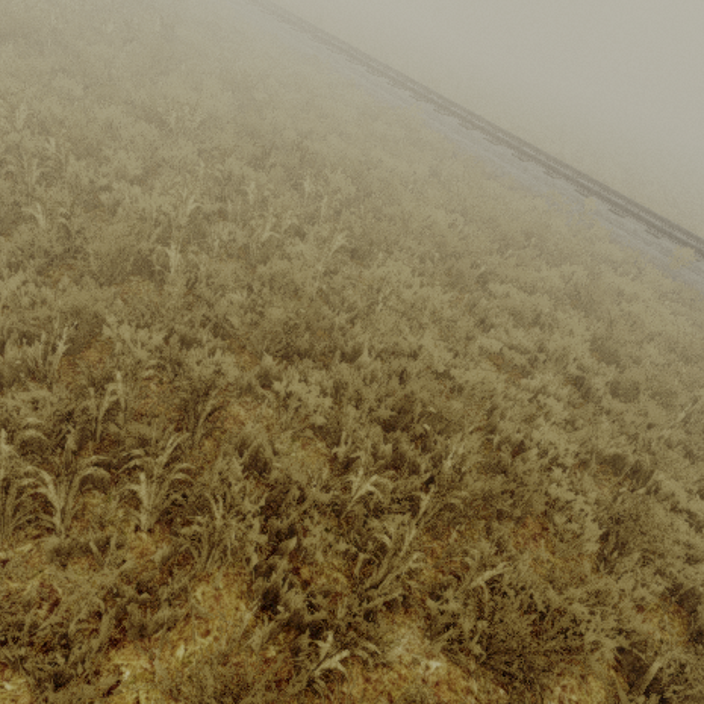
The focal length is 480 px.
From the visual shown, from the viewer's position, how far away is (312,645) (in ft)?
10.6

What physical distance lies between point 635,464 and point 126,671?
5210 mm

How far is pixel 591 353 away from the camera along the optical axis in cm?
743

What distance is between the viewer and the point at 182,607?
315 cm

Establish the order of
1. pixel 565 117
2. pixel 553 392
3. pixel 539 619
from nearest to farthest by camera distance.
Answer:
pixel 539 619, pixel 553 392, pixel 565 117

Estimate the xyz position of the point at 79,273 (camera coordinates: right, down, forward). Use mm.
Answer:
(-2599, -776, 4670)

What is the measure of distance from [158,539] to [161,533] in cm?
4

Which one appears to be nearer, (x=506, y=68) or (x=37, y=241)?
(x=37, y=241)

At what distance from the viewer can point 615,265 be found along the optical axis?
34.8 ft

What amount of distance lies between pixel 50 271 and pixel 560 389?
18.9ft

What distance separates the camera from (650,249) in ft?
38.5

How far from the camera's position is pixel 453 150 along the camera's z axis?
13.4 meters

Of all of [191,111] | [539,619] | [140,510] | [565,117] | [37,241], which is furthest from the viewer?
[565,117]

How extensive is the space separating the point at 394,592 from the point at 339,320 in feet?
9.60

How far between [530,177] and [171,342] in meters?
12.2

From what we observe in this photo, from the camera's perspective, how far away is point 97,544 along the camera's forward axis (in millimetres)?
3185

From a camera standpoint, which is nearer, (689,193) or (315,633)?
(315,633)

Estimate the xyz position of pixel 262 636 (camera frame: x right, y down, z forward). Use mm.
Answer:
(-519, 1655, 2999)

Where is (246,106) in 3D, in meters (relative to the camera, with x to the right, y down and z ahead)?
(-2.39, -5.60, 10.67)

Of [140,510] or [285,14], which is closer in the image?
[140,510]
